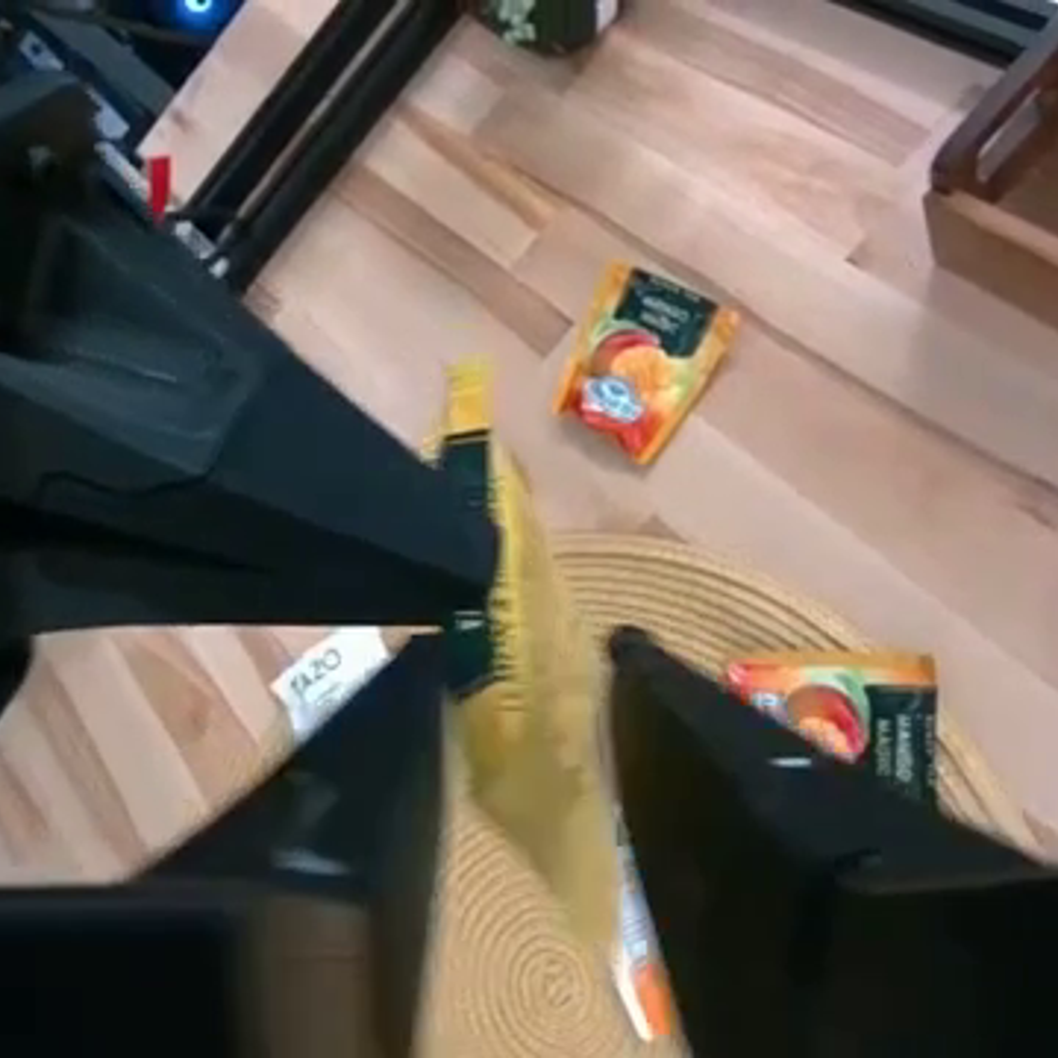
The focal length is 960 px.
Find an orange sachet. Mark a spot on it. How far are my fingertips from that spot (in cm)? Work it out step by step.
Where the fingertips would meet: at (547, 684), depth ~ 10.9 cm
Orange sachet: at (656, 327), depth ~ 42.2 cm
Ahead = object depth - fingertip depth = 42.2 - 10.9 = 31.3 cm
Right of the fingertips ~ 7.8 cm
Down from the fingertips ~ -10.4 cm
Distance = sqrt(ahead**2 + right**2 + down**2) = sqrt(31.3**2 + 7.8**2 + (-10.4)**2) = 33.9 cm
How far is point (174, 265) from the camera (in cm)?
11.8
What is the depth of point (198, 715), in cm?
51.1
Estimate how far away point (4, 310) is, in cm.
11.1
